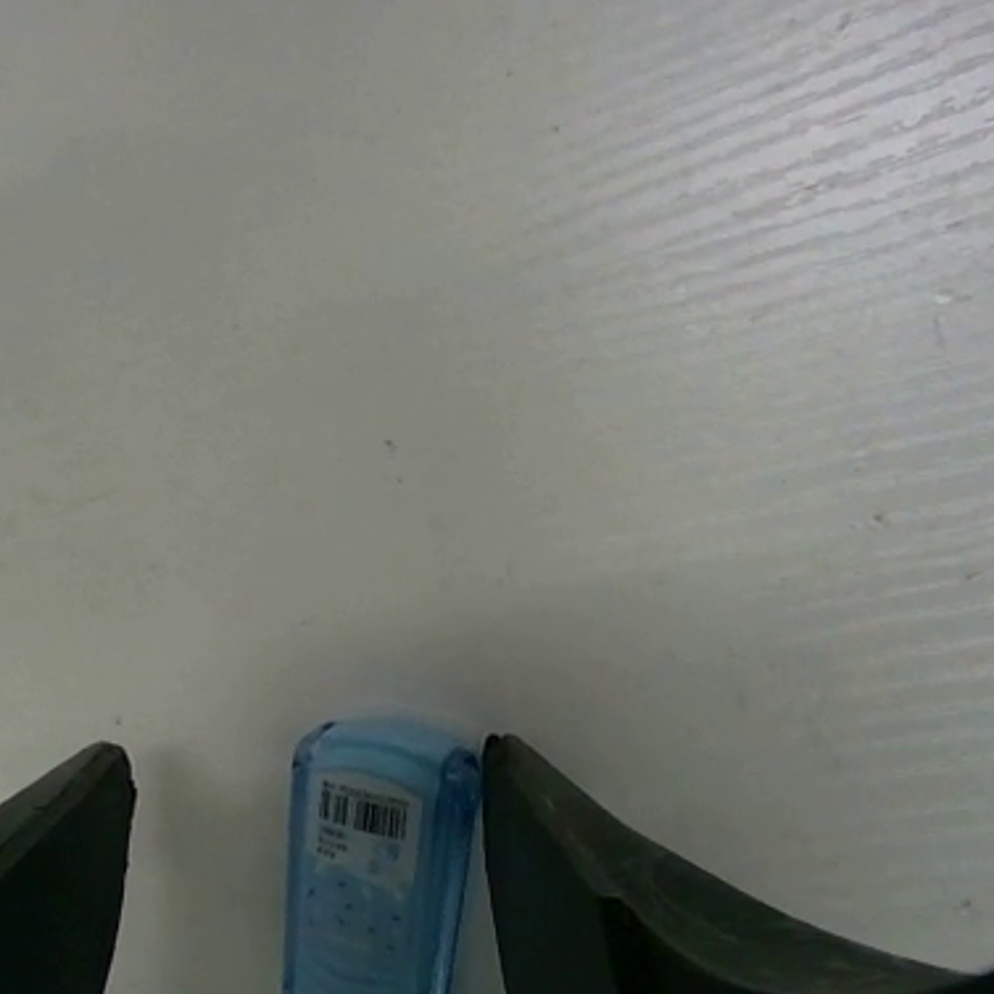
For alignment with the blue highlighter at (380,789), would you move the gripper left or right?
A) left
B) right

B

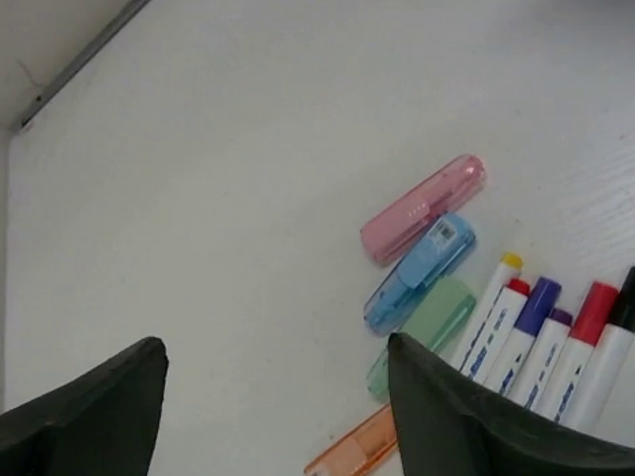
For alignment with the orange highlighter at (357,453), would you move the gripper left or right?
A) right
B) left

A

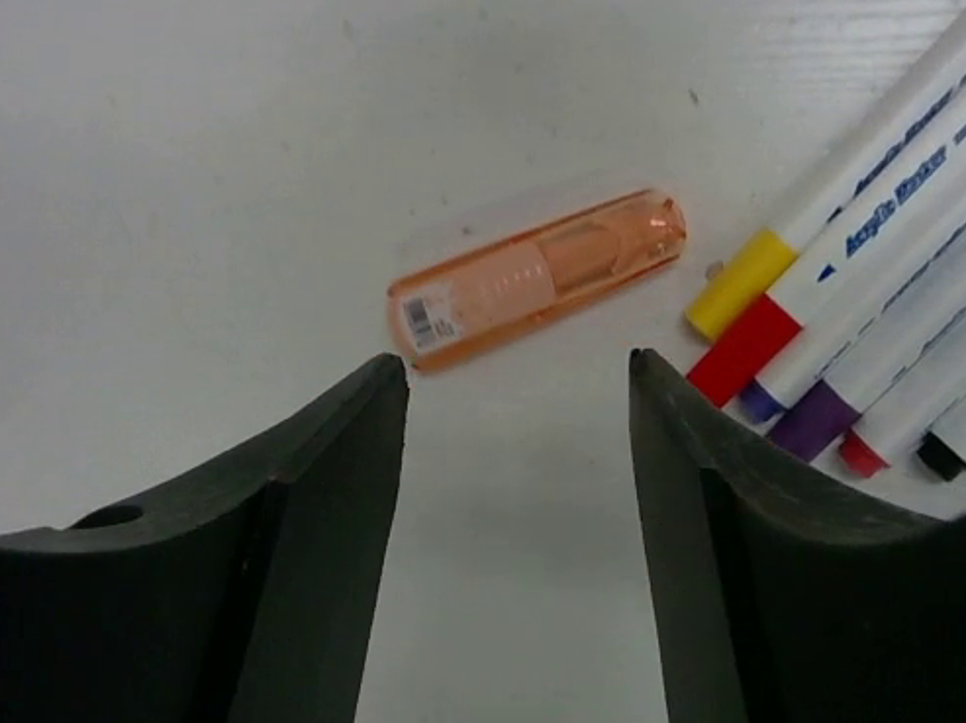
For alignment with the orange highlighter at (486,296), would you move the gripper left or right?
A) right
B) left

B

